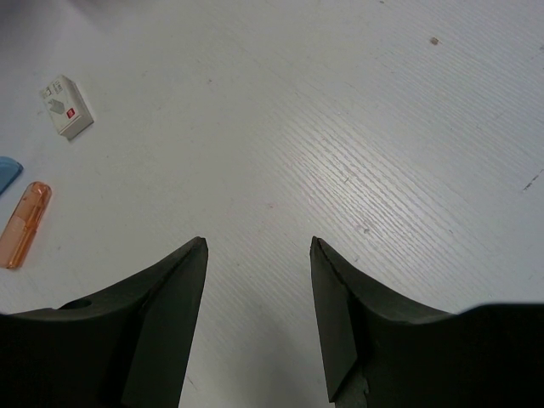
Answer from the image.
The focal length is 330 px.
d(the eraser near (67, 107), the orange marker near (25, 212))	0.107 m.
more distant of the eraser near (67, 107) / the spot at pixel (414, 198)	The eraser near (67, 107).
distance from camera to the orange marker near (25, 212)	0.311 m.
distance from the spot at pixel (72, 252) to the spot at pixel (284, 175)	0.207 m.
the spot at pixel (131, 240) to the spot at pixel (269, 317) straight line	0.139 m.
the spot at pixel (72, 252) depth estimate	0.303 m.
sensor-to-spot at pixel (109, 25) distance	0.338 m.
